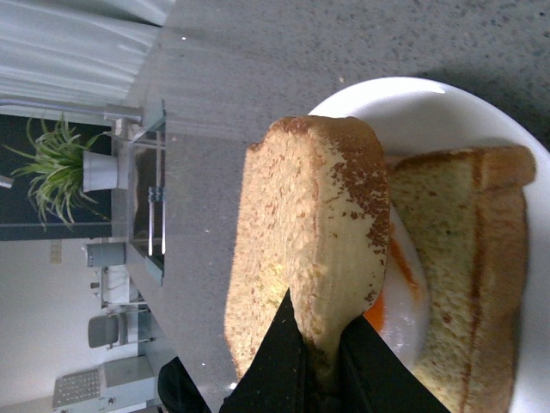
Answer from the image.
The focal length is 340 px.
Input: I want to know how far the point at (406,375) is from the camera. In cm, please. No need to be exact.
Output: 6
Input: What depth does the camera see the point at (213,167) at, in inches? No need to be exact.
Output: 18
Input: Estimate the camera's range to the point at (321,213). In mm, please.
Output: 74
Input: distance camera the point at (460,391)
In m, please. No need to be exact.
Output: 0.12
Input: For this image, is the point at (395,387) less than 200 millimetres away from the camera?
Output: yes
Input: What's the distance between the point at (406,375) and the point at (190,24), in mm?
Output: 631
